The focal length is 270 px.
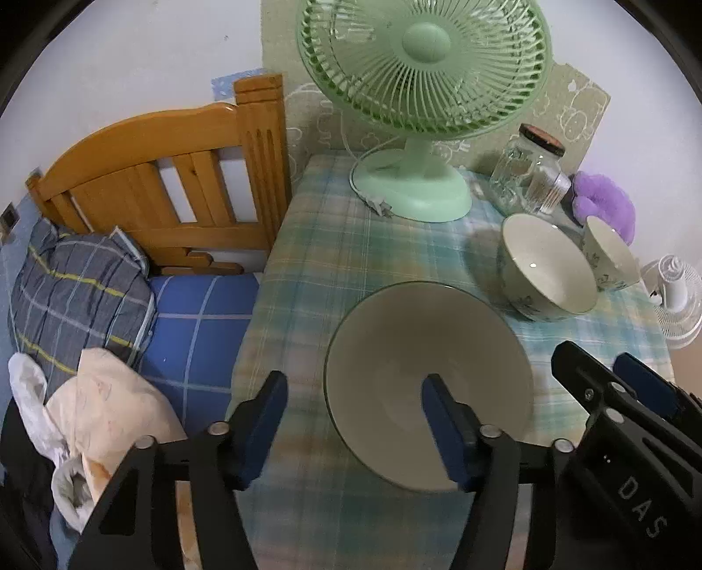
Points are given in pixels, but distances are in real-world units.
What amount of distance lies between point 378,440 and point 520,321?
20.5 cm

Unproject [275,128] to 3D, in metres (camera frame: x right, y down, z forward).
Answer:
(-0.120, -0.270, 0.336)

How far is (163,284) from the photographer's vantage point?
573 millimetres

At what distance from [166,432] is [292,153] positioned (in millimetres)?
513

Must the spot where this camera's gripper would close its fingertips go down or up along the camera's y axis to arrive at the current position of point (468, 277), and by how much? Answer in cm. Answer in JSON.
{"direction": "up", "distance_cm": 6.4}

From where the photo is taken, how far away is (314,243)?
274 mm

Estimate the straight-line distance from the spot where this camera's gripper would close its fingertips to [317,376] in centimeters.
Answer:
7.6

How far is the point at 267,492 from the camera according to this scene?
0.485ft

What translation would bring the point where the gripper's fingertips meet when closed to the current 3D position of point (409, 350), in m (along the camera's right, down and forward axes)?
(0.037, -0.005, 0.041)

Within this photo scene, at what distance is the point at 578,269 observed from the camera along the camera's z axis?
21.3cm

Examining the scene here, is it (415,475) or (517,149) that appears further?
(517,149)

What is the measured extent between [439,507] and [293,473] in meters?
0.109

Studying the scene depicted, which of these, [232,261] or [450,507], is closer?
[450,507]

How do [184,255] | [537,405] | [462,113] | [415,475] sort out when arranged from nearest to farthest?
1. [415,475]
2. [462,113]
3. [537,405]
4. [184,255]

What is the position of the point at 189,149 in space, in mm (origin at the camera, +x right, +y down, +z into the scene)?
(-296, -280, 359)

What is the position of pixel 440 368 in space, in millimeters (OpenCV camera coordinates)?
(59, 44, 174)

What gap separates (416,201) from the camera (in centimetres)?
30.3

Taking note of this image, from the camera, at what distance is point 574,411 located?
188mm

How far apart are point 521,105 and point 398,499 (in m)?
0.335

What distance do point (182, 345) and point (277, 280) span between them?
15.82 inches

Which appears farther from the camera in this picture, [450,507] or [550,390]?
[550,390]

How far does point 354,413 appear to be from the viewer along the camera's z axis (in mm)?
128

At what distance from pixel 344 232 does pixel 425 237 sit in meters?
0.092

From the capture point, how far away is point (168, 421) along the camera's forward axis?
33.2 centimetres

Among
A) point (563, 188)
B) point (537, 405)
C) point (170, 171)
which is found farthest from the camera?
point (170, 171)

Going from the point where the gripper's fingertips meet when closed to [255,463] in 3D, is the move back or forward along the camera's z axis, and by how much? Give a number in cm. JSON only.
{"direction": "back", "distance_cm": 6.2}

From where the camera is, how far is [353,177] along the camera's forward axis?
13.51 inches
